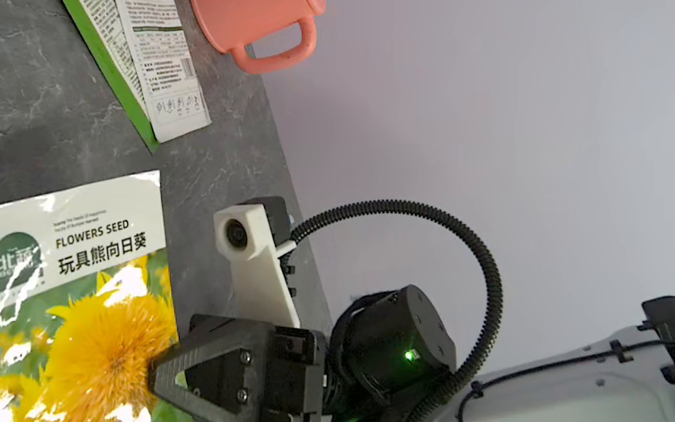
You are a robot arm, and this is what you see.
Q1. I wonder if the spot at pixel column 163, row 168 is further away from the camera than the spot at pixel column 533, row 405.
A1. Yep

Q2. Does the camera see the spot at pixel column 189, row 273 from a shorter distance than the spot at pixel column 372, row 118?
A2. Yep

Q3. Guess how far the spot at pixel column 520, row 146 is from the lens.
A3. I'd say 0.708 meters.

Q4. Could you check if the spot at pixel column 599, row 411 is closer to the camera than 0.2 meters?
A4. Nope

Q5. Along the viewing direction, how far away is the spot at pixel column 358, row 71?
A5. The depth is 0.717 meters.

